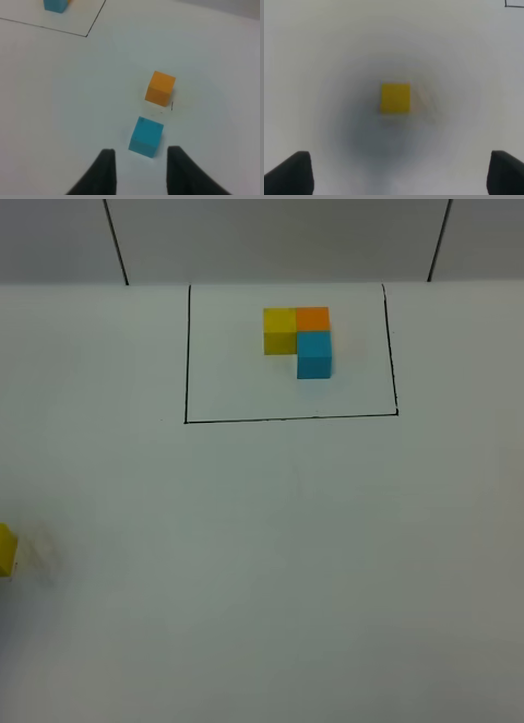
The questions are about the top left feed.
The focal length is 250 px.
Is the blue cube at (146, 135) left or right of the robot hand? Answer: right
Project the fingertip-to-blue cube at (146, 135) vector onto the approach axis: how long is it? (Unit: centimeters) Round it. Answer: 21
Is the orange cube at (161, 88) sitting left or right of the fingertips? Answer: right
